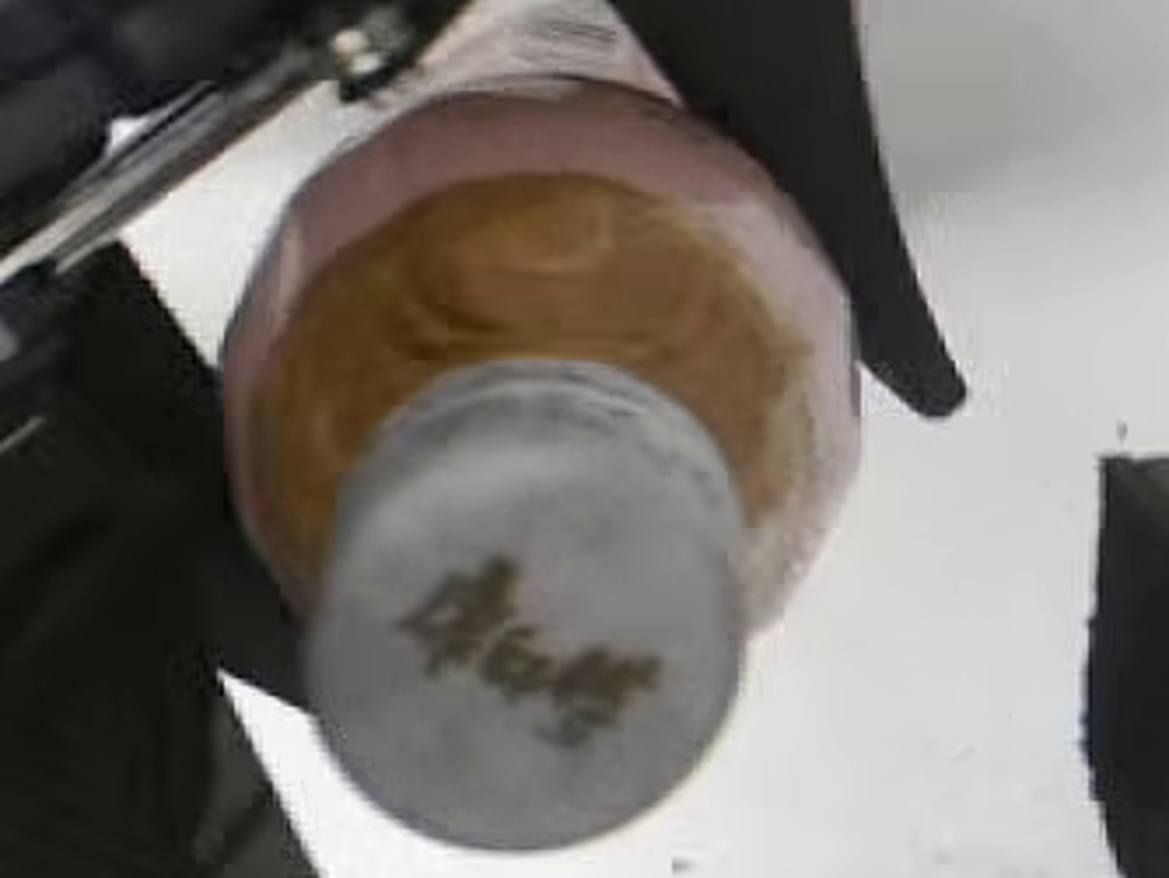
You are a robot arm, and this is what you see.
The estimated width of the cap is 27 millimeters.
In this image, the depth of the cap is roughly 110 millimeters.
